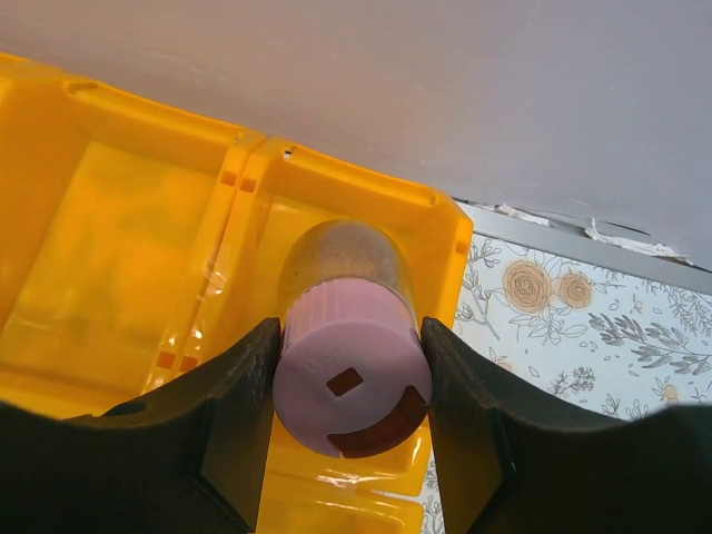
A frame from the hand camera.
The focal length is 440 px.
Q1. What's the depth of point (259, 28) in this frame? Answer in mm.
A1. Point (259, 28) sits about 225 millimeters away.

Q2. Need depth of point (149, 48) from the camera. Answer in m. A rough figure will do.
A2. About 0.25 meters.

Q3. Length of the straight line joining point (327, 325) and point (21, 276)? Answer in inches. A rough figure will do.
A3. ~9 inches

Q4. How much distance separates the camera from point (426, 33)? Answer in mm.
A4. It's roughly 214 millimeters from the lens.

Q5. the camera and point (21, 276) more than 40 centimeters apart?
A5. No

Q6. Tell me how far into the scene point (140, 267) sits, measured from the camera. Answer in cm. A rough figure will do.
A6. Somewhere near 26 centimeters.

